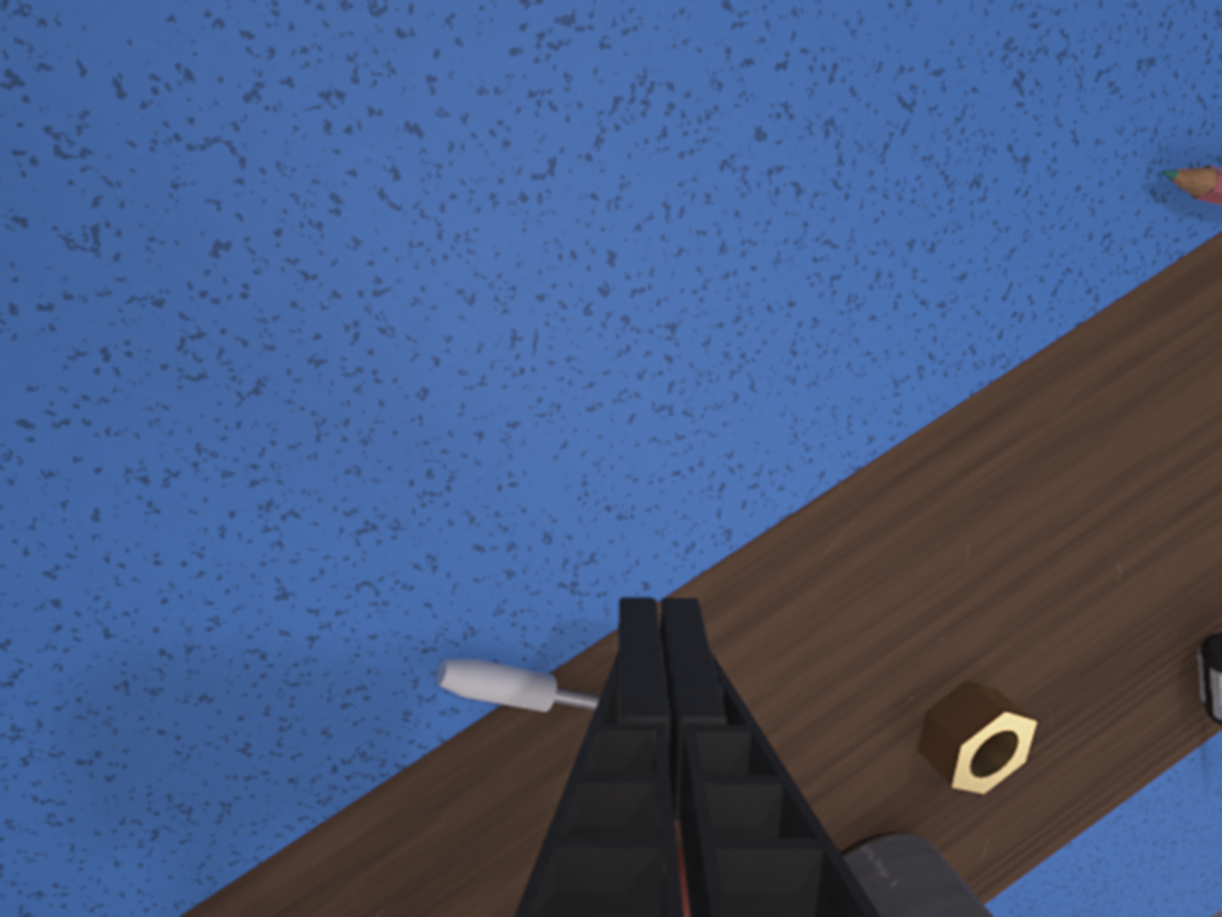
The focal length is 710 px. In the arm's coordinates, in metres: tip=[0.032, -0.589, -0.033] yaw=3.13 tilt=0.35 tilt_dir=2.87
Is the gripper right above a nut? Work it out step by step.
Nut: at (968, 729)
Going straight down, the gripper lands at: (606, 559)
Error right in the image: about 0.123 m
Error up in the image: about -0.082 m
Image right, in the arm's axes = (cos(yaw), sin(yaw)) = (cos(3.13), sin(3.13)) = (-1.000, 0.012)
Image up, in the arm's axes = (-sin(yaw), cos(yaw)) = (-0.012, -1.000)
Move = error right * image right + error up * image up = 0.123 * (-1.000, 0.012) + (-0.082) * (-0.012, -1.000) = (-0.122, 0.083) m
Target = tip + move = (0.032, -0.589) + (-0.122, 0.083) = (-0.090, -0.506) m
Length of the move = sqrt((-0.122)^2 + 0.083^2) = 0.148 m
Lined up (within 0.02 m)? 0.148 >= 0.02, so no
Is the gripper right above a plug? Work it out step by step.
Plug: at (508, 685)
Going straight down, the gripper lands at: (606, 559)
Error right in the image: about -0.029 m
Error up in the image: about -0.025 m
Image right, in the arm's axes = (cos(yaw), sin(yaw)) = (cos(3.13), sin(3.13)) = (-1.000, 0.012)
Image up, in the arm's axes = (-sin(yaw), cos(yaw)) = (-0.012, -1.000)
Move = error right * image right + error up * image up = -0.029 * (-1.000, 0.012) + (-0.025) * (-0.012, -1.000) = (0.029, 0.025) m
Target = tip + move = (0.032, -0.589) + (0.029, 0.025) = (0.061, -0.564) m
Length of the move = sqrt(0.029^2 + 0.025^2) = 0.038 m
Lined up (within 0.02 m)? 0.038 >= 0.02, so no
